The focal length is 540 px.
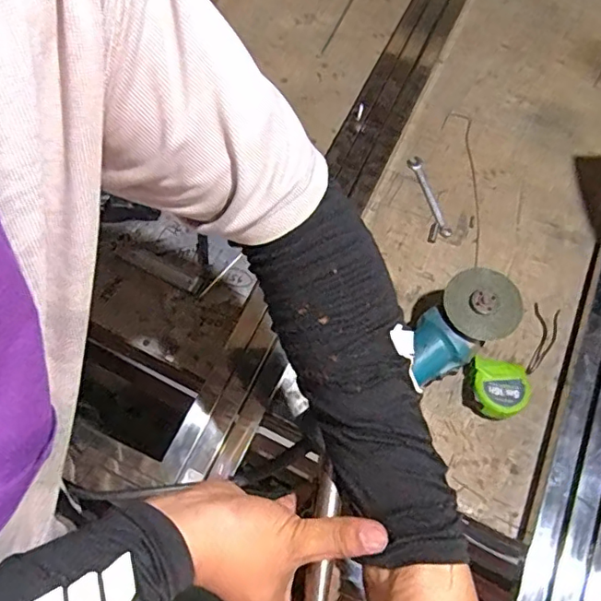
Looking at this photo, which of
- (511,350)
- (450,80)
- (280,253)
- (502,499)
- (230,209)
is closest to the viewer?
(230,209)

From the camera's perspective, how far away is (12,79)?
0.225m

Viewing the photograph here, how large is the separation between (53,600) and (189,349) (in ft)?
1.294

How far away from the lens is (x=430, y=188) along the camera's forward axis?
2.541 feet

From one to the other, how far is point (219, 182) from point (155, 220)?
426 millimetres

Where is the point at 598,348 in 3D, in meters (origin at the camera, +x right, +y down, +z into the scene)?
(0.359, 0.058, 0.654)

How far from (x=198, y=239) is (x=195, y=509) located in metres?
0.433

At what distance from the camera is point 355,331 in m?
0.370

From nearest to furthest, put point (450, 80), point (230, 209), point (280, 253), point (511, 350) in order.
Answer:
point (230, 209) → point (280, 253) → point (511, 350) → point (450, 80)

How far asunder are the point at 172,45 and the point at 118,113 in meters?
0.045

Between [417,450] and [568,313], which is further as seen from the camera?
[568,313]

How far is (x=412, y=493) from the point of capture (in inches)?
14.04

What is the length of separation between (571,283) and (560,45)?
0.432m

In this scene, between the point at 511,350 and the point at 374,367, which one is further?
the point at 511,350

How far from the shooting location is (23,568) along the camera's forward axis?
307 mm

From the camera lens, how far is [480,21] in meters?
0.899

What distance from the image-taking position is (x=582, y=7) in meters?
0.920

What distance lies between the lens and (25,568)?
0.306 metres

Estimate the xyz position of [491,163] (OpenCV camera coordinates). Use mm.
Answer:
(278, -199, 790)

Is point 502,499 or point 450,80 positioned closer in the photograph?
point 502,499

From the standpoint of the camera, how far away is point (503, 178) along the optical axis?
0.785 metres

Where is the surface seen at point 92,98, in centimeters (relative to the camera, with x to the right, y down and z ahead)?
(-9.7, -9.4, 25.3)

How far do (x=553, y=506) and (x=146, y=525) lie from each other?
44.0 centimetres
